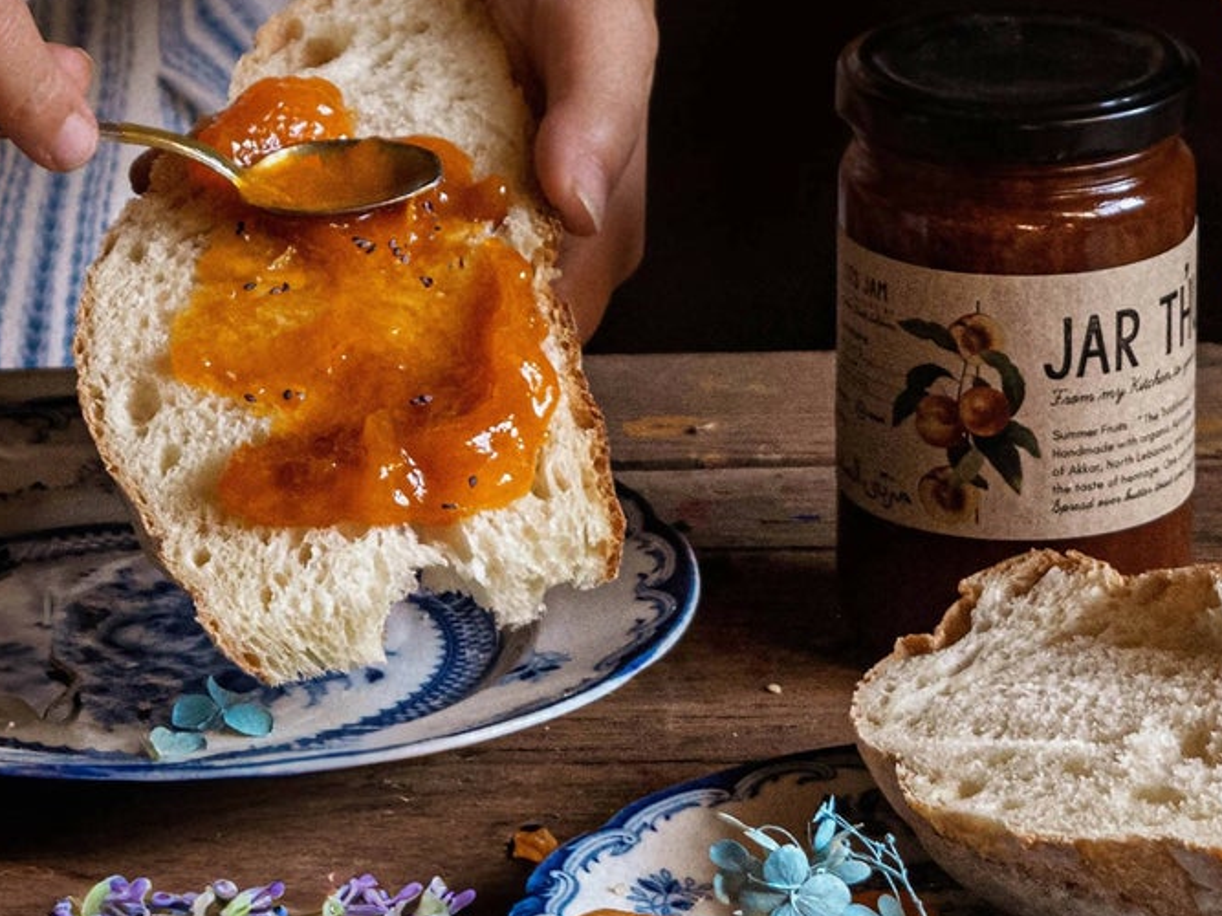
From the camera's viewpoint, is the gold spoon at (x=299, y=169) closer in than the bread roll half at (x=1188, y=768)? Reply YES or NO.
NO
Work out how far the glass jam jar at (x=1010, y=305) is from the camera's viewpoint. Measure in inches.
30.3
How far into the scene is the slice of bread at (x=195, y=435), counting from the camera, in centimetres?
81.4
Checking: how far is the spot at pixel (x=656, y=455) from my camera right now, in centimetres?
89.3
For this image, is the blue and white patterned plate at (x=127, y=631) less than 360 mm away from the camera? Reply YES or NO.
NO
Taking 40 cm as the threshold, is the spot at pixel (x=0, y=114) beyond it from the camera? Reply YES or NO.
YES
